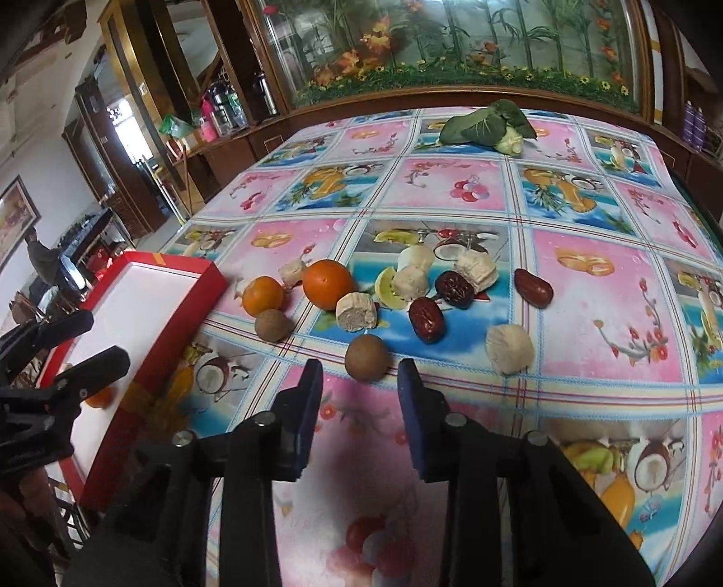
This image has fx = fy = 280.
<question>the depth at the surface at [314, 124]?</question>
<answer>Around 47.3 inches</answer>
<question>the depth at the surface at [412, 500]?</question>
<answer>Around 4.0 inches</answer>
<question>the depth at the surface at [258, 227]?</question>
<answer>Around 11.9 inches</answer>
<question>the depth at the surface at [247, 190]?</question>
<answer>Around 15.6 inches</answer>
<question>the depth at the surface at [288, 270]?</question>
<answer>Around 8.4 inches</answer>
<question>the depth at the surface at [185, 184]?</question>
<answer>Around 68.6 inches</answer>
